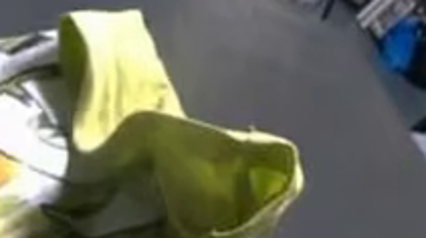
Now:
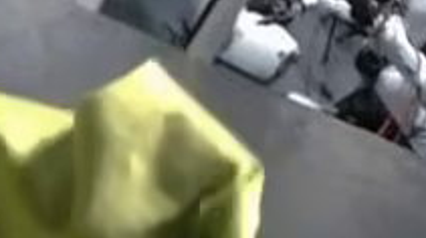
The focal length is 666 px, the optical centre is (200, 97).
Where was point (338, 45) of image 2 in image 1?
out of view
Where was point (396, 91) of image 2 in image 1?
out of view
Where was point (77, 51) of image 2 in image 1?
out of view
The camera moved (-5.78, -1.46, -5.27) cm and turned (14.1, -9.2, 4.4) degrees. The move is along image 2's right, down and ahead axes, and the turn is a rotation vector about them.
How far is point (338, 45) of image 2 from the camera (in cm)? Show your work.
Same point in image 1: out of view, so can't triangulate
Depth ≈ 454.3 cm
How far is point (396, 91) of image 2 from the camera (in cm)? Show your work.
Same point in image 1: out of view, so can't triangulate
Depth ≈ 205.1 cm
